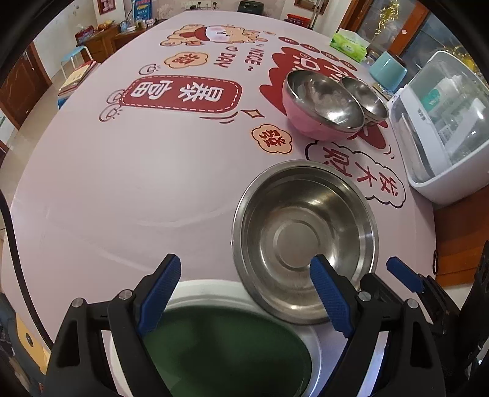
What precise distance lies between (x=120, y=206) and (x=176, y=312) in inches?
5.42

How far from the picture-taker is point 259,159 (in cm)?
22.7

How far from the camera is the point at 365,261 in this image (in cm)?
16.2

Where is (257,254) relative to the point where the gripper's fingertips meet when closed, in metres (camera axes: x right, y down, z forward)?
(0.014, 0.011, 0.049)

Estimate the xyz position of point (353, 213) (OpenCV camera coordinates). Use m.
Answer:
(0.121, 0.006, 0.181)

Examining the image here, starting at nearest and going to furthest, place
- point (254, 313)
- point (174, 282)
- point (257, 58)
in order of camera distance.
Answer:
point (174, 282) < point (254, 313) < point (257, 58)

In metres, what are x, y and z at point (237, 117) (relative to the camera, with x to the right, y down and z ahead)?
(-0.009, -0.127, 0.244)

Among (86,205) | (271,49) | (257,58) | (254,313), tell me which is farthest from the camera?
(271,49)

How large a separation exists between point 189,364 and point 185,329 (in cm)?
3.5

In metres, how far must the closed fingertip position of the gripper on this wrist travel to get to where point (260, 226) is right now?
0.059

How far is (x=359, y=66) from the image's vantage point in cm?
41.8

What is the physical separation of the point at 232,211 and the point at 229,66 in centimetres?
29.2

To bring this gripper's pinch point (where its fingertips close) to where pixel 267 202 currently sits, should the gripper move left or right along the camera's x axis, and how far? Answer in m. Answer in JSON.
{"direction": "right", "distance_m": 0.023}

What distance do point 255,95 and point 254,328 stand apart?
0.307 metres

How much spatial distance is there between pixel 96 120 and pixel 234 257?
1.013 feet

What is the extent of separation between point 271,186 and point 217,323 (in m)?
0.127

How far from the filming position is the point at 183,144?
0.219m

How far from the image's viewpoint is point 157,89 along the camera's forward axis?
0.813 ft

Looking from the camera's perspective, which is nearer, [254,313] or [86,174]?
[254,313]

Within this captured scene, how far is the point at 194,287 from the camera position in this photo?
0.508 feet

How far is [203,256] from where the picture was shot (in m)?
0.183

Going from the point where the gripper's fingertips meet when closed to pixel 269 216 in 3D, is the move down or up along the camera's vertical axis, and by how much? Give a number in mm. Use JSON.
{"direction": "up", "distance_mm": 25}

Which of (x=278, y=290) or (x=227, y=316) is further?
(x=278, y=290)

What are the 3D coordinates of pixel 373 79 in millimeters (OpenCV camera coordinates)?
(442, -433, 406)

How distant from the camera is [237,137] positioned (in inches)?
9.16

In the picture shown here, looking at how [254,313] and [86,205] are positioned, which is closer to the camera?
[254,313]

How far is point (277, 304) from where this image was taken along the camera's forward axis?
132mm
